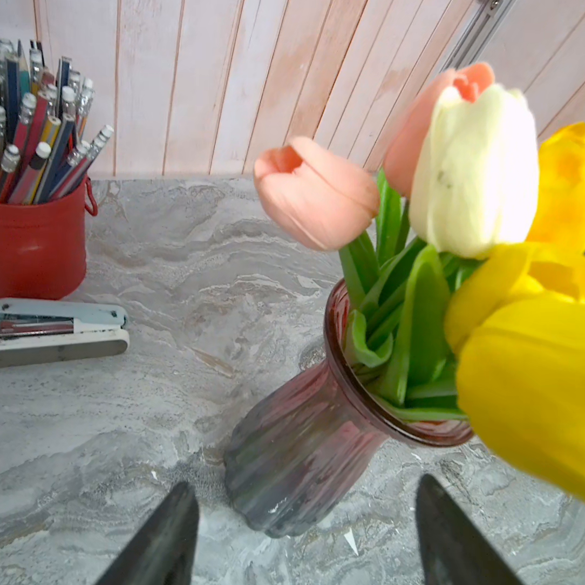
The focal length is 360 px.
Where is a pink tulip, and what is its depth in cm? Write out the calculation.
Location: (318, 193)
Edges: (263, 152), (363, 230)
Apparent span = √((363 − 263)² + (230 − 152)²) = 127 px
Real span ≈ 4.4 cm
Depth = focal length × real span ÷ apparent span = 360 × 4.4 ÷ 127 = 12.5 cm
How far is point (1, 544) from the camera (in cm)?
24.0
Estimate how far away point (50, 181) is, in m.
0.260
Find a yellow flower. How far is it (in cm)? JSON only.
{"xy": [580, 170], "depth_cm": 9.8}
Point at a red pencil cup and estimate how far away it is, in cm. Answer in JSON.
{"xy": [22, 243], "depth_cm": 28.8}
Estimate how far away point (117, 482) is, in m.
0.285
